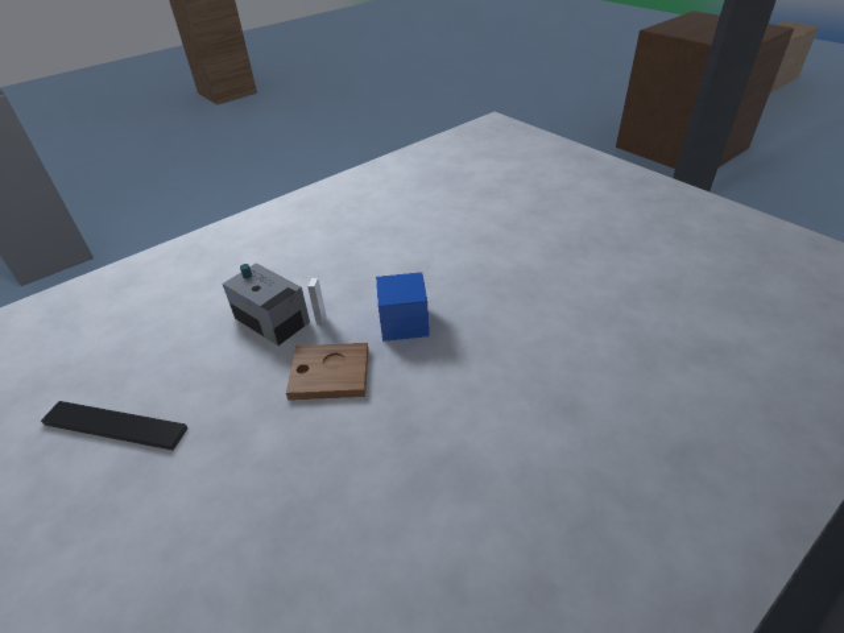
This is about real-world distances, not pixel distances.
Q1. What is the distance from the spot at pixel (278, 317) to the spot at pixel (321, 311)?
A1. 0.06m.

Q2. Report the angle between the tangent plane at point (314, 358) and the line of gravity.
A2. 90 deg.

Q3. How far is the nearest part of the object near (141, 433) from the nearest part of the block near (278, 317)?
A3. 0.15m.

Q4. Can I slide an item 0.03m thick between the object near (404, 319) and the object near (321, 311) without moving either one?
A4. Yes.

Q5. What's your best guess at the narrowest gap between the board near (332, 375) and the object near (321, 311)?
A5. 0.05m.

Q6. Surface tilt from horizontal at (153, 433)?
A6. 0 deg.

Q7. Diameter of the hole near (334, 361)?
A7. 0.03m.

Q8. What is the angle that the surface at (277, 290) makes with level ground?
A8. 0 deg.

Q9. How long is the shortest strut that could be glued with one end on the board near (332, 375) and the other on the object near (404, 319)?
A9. 0.02m.

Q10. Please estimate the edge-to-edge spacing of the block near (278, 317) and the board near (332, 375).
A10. 0.03m.

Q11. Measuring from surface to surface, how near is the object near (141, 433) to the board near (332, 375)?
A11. 0.11m.

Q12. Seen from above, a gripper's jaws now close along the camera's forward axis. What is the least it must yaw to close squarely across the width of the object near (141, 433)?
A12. 13 deg.

